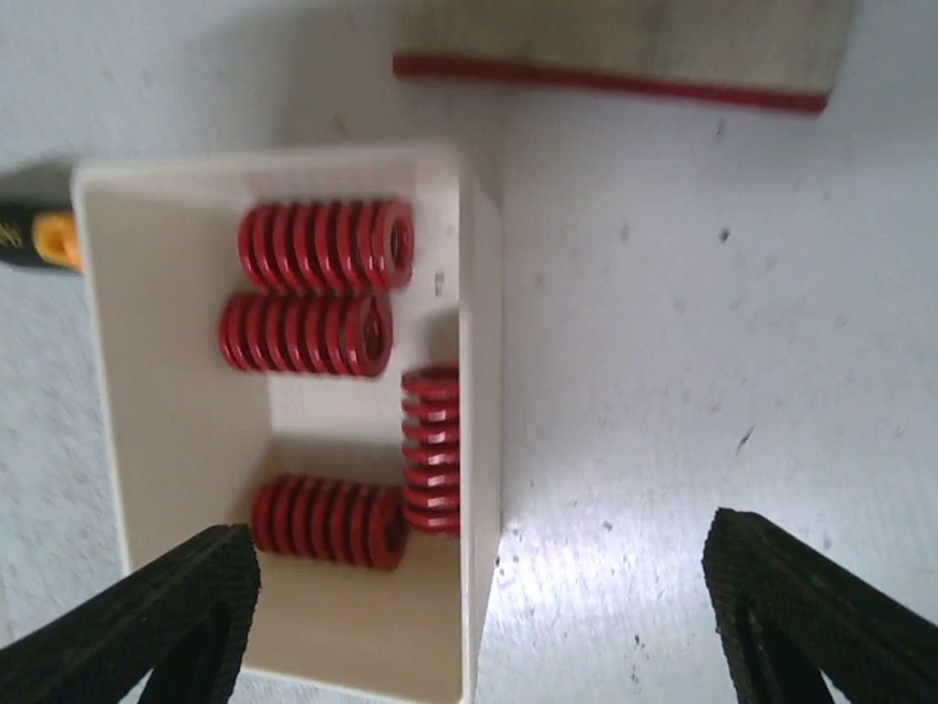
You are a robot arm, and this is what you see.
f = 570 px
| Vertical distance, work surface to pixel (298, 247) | 1.1 in |
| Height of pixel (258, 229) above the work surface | 1.1 in |
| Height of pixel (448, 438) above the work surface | 1.0 in |
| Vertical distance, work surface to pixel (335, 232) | 1.0 in |
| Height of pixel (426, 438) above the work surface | 1.1 in |
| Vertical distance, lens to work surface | 7.6 in |
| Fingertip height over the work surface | 4.3 in |
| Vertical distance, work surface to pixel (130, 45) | 0.0 in |
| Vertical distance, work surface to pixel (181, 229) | 1.4 in |
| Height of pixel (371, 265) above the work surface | 1.1 in |
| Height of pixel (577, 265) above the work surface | 0.0 in |
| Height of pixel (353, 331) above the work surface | 1.0 in |
